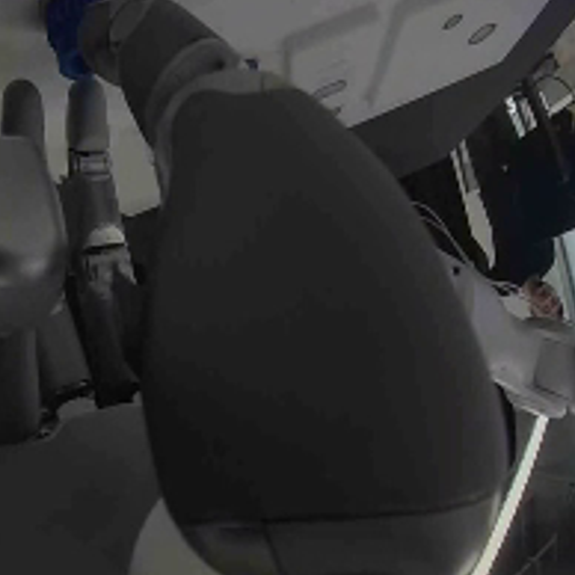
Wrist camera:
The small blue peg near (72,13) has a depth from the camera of 9.4 cm.
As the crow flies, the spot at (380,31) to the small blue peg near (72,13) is 16.9 cm.
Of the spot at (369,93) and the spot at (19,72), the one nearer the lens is the spot at (19,72).
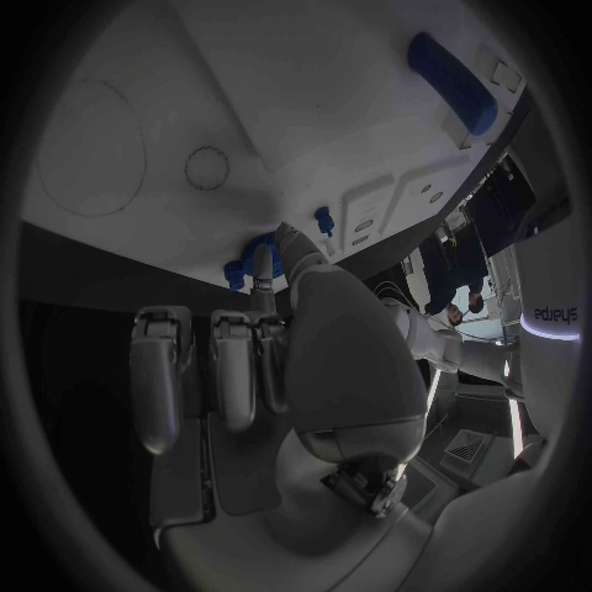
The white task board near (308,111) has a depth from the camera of 5.0 cm.
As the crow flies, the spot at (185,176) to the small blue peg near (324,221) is 11.1 cm.
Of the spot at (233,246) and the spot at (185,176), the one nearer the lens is the spot at (185,176).
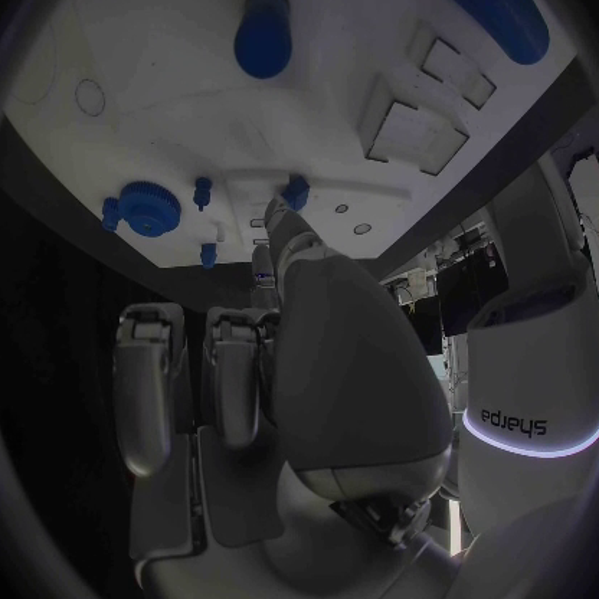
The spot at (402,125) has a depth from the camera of 8.6 cm.
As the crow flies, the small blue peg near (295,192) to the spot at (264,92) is 6.8 cm.
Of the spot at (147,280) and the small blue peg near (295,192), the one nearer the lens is the small blue peg near (295,192).
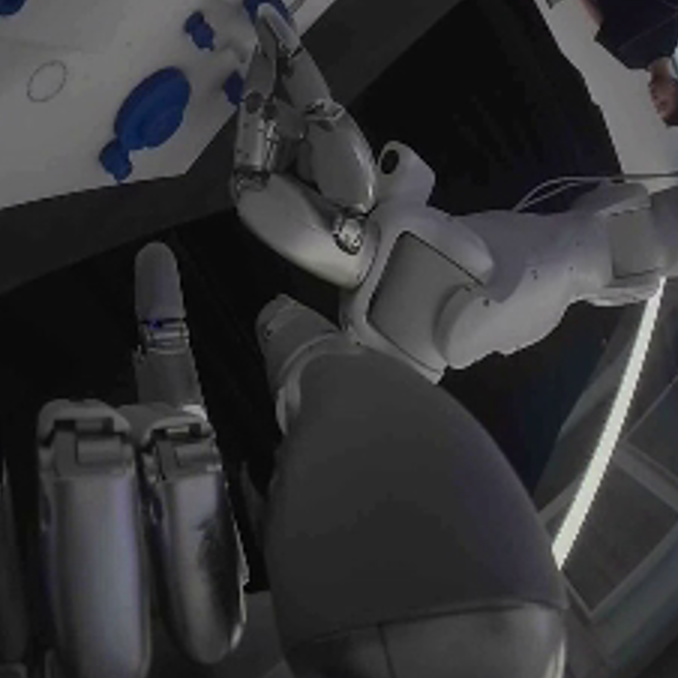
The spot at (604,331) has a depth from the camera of 153.2 cm.
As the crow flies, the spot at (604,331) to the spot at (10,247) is 188.7 cm.
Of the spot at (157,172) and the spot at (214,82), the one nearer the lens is the spot at (214,82).
